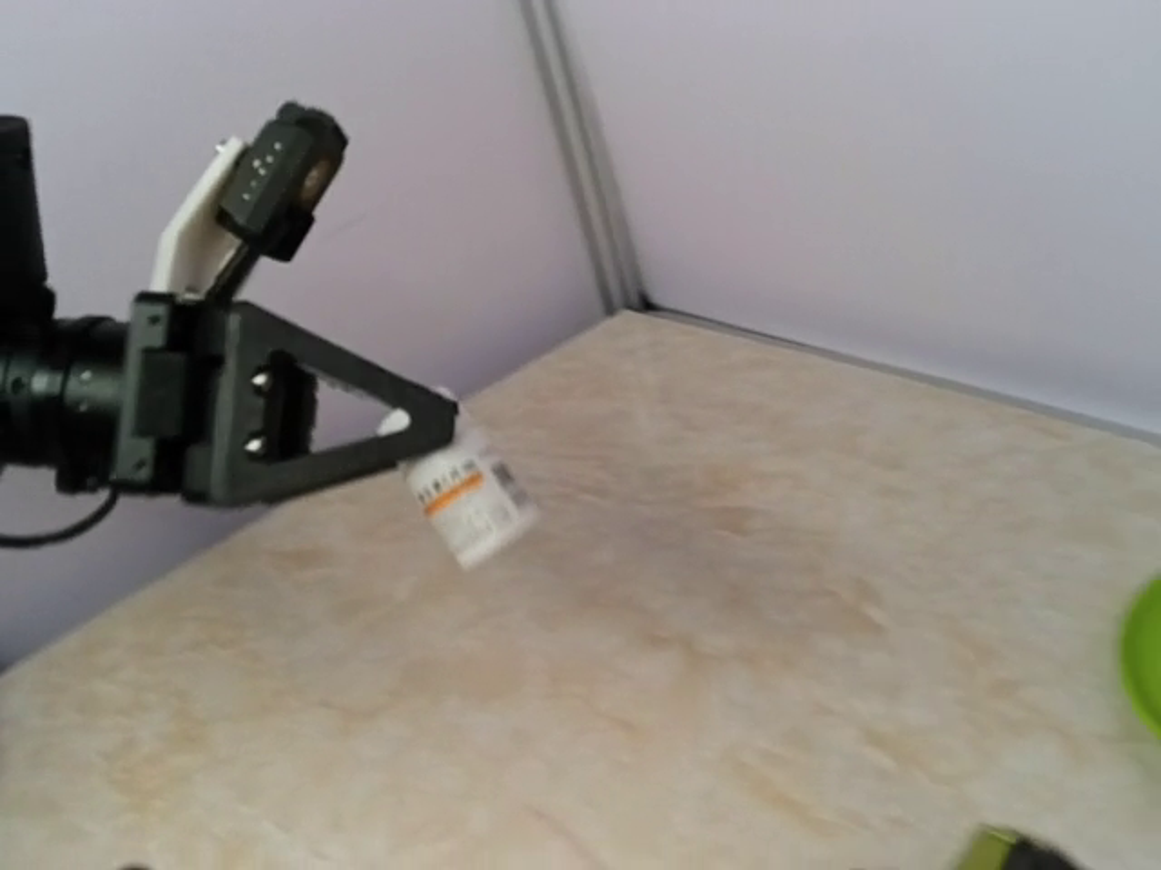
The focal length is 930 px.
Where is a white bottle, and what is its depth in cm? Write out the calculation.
Pixel: (465, 488)
Edges: (438, 452), (505, 545)
Size in the image = sqrt((505 - 438)^2 + (545 - 452)^2) = 115 px
Actual size ≈ 3.8 cm
Depth = focal length * actual size / size in the image = 930 * 3.8 / 115 = 30.7 cm
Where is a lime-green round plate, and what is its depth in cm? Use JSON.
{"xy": [1143, 624], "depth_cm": 38.3}
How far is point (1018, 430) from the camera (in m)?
0.560
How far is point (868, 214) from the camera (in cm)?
65.7
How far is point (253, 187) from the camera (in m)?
0.302
